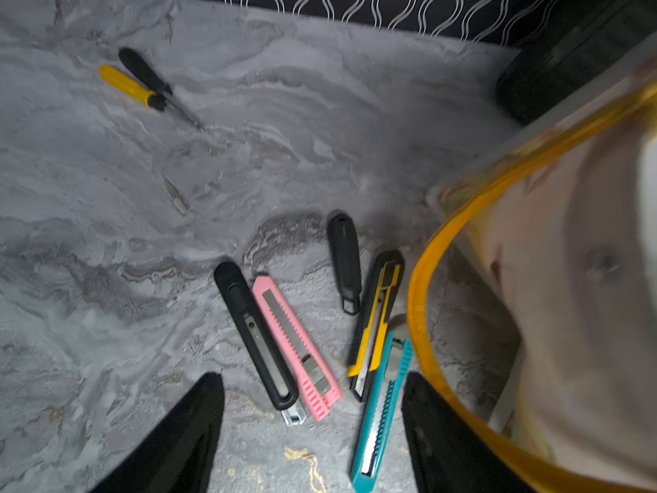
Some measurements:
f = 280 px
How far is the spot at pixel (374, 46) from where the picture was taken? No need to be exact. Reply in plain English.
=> The spot at pixel (374, 46) appears at a camera distance of 428 mm.
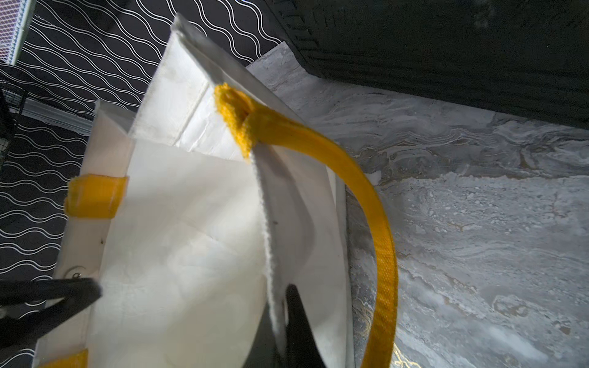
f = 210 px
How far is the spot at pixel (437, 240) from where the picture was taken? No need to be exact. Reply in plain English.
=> The spot at pixel (437, 240) appears at a camera distance of 216 mm.
